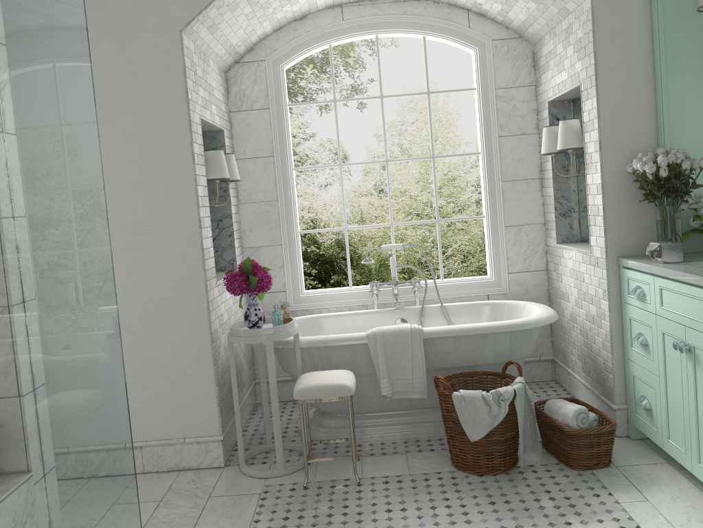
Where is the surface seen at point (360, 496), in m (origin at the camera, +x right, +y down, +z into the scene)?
(0.05, 1.42, 3.37)

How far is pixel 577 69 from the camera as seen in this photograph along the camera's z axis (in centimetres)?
399

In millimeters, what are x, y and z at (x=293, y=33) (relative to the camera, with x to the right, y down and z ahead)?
(-468, -1650, 4904)

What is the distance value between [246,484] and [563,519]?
5.89 ft

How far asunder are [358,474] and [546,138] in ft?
8.77

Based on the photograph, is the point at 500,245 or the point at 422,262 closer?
the point at 500,245

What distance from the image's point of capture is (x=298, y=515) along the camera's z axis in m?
3.22

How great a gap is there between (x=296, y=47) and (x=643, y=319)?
128 inches

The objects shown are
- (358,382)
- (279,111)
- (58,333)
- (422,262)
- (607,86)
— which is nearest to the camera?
(58,333)

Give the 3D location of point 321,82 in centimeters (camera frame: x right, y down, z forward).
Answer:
(-49, -255, 996)

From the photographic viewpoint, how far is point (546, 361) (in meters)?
5.05

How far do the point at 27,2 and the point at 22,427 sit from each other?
141 centimetres

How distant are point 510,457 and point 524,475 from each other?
120mm

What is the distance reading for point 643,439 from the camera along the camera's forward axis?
378 centimetres

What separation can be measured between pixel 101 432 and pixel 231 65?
331cm

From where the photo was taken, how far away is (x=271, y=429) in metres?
4.49

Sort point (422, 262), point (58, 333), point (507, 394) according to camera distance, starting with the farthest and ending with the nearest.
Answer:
point (422, 262) > point (507, 394) > point (58, 333)

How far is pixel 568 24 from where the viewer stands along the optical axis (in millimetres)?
4084

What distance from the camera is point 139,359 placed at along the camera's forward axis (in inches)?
152

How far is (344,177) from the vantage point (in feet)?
33.0

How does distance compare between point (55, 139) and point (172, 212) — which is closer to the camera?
point (55, 139)

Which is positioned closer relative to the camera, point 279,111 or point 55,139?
point 55,139

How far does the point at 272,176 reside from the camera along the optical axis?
498 cm
